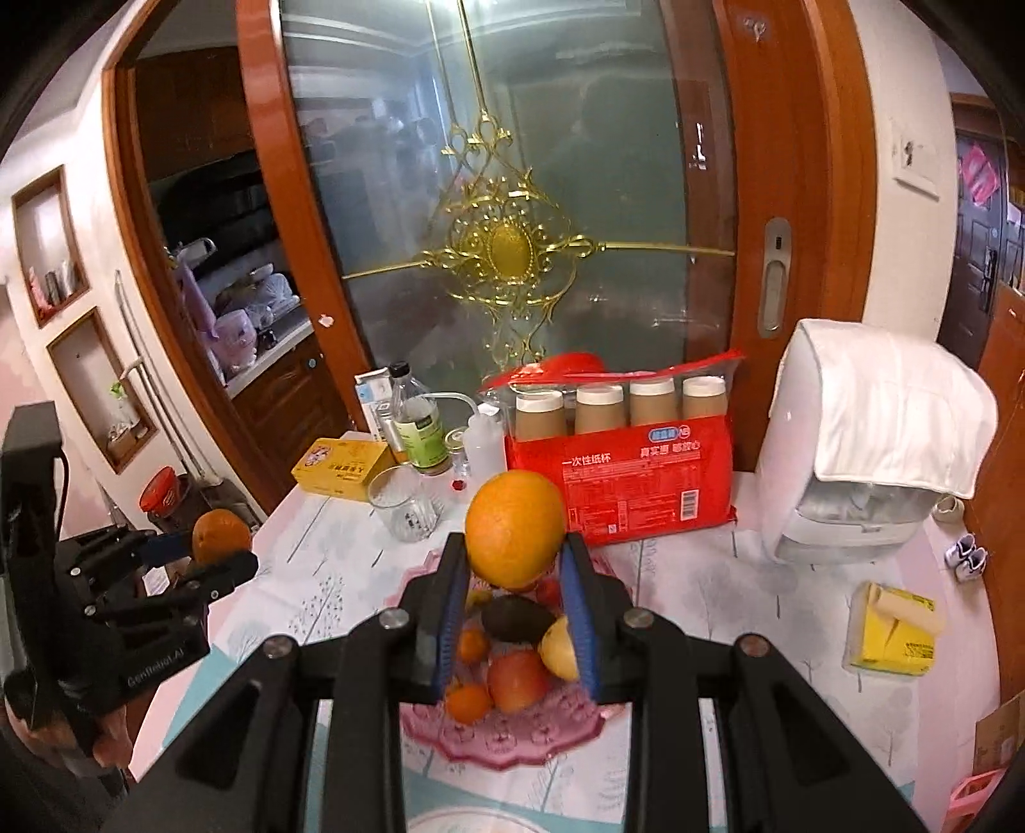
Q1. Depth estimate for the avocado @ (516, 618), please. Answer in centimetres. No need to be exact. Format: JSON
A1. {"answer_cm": 38}

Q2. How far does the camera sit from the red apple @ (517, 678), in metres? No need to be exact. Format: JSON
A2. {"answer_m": 0.32}

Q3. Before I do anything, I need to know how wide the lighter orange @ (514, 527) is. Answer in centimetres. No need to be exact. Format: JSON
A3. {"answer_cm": 3}

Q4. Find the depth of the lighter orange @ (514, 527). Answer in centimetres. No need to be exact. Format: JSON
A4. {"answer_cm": 11}

